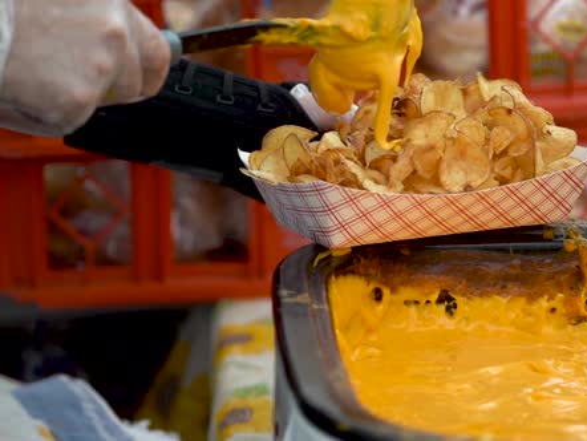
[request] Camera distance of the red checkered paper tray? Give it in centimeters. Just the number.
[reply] 101.5
